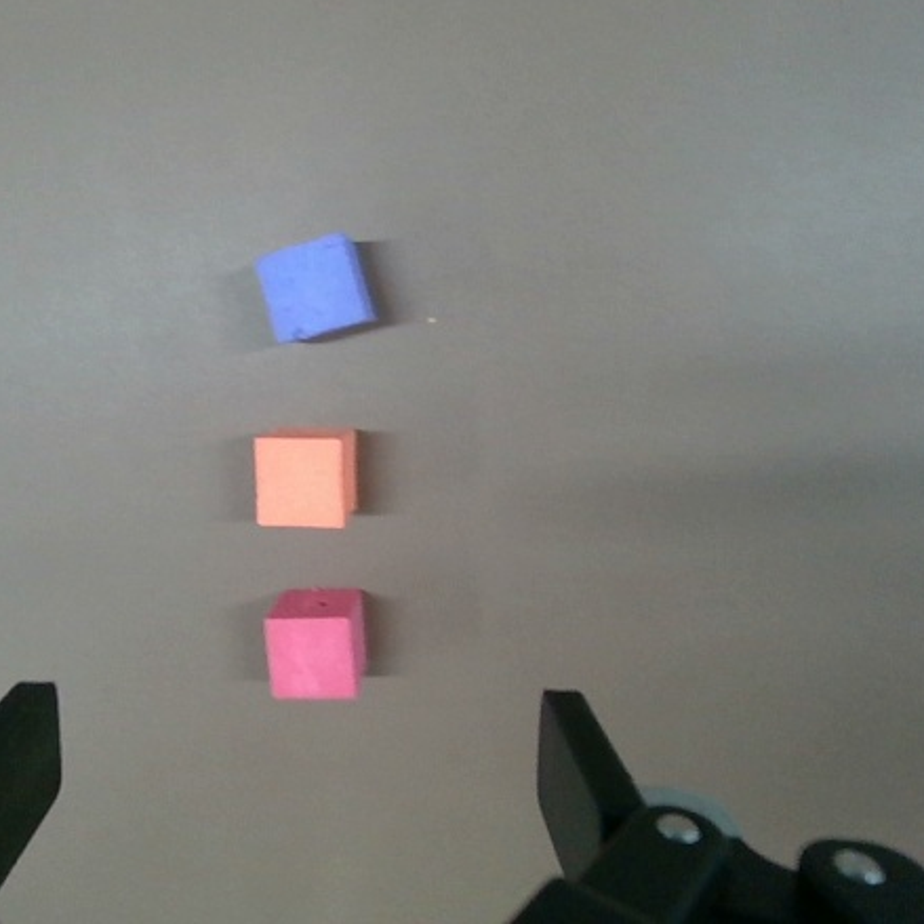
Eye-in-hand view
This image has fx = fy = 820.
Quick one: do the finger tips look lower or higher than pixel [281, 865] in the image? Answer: The finger tips are higher in the image.
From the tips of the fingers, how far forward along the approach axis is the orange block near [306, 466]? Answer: It's 37.9 cm.
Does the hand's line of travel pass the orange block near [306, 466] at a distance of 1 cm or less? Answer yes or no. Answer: No.
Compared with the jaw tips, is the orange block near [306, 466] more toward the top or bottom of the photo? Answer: The orange block near [306, 466] is closer to the top edge than the jaw tips.
